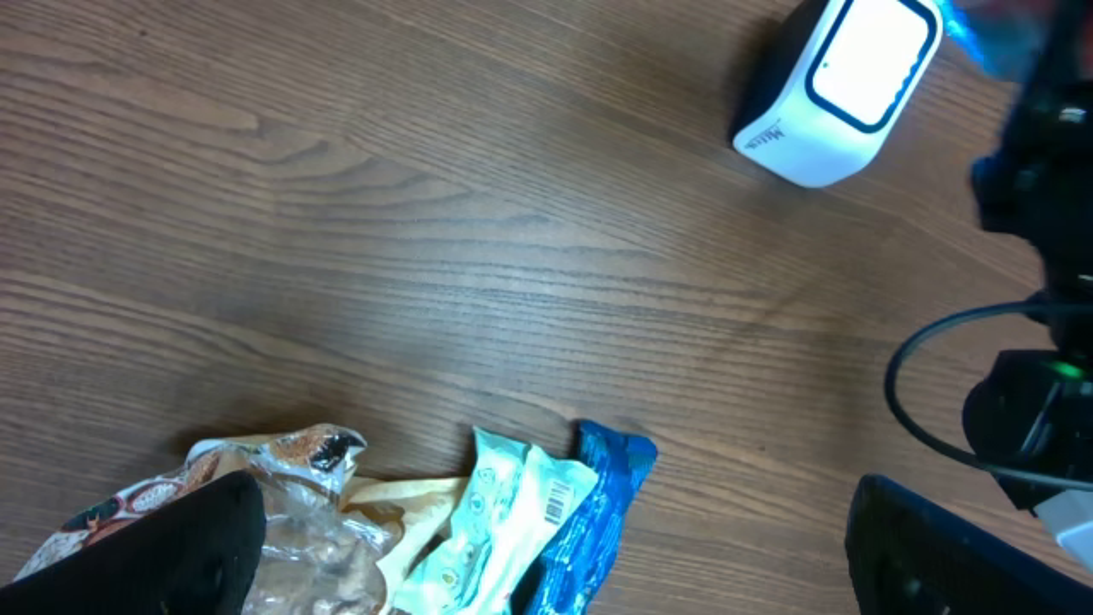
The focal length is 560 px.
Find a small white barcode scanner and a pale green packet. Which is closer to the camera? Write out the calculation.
Small white barcode scanner: pixel (847, 53), depth ≈ 36.5 cm
Pale green packet: pixel (530, 487), depth ≈ 32.6 cm
Compare the depths: 32.6 < 36.5
Closer: pale green packet
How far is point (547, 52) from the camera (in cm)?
38.3
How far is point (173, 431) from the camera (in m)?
0.313
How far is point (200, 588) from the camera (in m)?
0.074
